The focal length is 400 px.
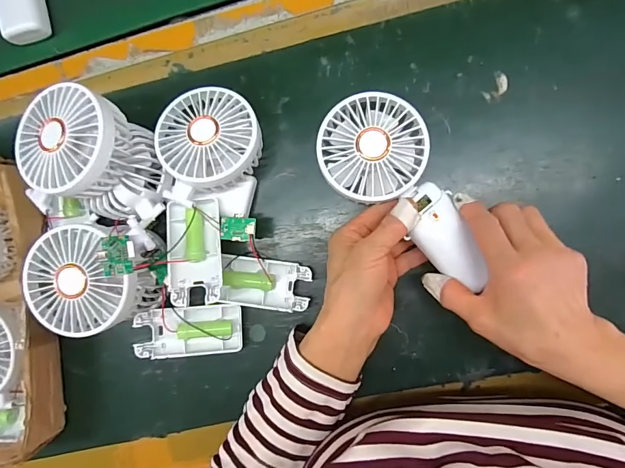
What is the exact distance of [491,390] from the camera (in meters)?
0.35

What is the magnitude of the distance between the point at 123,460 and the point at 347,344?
0.911ft

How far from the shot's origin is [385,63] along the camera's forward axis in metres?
0.36

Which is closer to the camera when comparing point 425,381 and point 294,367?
point 294,367

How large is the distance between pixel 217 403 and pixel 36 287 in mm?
189

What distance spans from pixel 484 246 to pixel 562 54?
0.20 metres

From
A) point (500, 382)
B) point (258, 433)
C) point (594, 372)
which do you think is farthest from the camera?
point (500, 382)

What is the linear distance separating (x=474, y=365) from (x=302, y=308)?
0.534ft

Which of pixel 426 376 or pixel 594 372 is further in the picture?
pixel 426 376

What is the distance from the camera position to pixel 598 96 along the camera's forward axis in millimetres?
342

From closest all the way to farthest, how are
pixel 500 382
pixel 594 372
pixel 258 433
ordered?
1. pixel 594 372
2. pixel 258 433
3. pixel 500 382

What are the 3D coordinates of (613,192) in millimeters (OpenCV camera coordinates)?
(260, -36, 342)

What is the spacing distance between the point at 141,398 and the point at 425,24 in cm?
44.7

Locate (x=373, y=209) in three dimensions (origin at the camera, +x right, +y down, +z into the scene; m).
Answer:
(0.052, -0.020, 0.335)

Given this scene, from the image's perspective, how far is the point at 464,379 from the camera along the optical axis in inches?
14.03

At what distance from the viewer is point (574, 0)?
1.124ft

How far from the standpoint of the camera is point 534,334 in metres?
0.26

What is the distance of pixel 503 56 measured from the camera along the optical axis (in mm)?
348

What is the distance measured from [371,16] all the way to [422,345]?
0.30 meters

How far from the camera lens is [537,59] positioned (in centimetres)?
34.6

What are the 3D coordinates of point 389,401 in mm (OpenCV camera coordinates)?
(70, 152, 359)

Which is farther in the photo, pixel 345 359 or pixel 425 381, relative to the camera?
pixel 425 381

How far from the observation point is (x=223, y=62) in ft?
1.24
